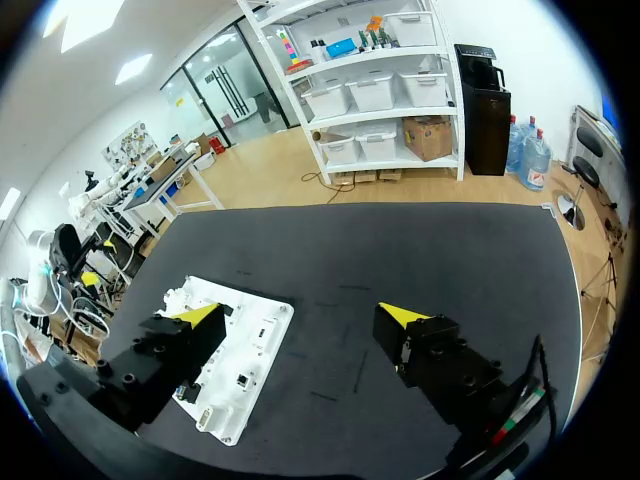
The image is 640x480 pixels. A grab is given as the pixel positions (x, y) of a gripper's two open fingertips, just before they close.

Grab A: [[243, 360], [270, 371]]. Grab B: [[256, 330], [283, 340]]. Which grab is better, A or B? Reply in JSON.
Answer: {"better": "B", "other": "misses"}

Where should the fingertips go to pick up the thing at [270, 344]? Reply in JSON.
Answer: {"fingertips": [[254, 325], [284, 350]]}

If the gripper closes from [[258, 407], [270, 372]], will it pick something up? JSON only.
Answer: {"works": false, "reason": "misses"}

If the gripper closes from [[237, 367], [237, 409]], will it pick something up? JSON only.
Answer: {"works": false, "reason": "slips"}

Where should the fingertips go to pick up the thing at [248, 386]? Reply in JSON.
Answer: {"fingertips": [[236, 394], [259, 368]]}

